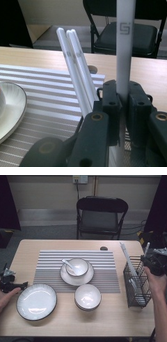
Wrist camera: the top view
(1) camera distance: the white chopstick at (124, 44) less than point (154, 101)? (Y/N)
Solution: Y
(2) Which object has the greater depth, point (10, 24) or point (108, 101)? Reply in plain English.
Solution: Of point (10, 24) and point (108, 101), the more remote from the camera is point (10, 24).
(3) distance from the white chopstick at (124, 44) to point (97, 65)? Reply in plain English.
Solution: The white chopstick at (124, 44) and point (97, 65) are 37.3 centimeters apart.
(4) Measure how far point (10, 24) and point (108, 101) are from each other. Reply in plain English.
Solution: The estimated distance from point (108, 101) to point (10, 24) is 163.5 centimeters.
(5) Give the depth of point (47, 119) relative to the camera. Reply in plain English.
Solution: The estimated depth of point (47, 119) from the camera is 33.9 centimeters.
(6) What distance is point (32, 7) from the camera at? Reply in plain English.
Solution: Point (32, 7) appears at a camera distance of 166.2 centimeters.
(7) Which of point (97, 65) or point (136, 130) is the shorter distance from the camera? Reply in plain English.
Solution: Measured from the camera, the closer of point (97, 65) and point (136, 130) is point (136, 130).
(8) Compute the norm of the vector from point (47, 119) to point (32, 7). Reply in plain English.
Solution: distance from point (47, 119) to point (32, 7) is roughly 164.5 centimeters
